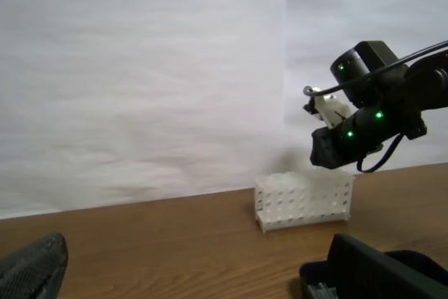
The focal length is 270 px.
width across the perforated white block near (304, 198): 10.1 cm.
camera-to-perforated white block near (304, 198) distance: 50.8 cm.
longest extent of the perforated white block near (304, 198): 18.6 cm.
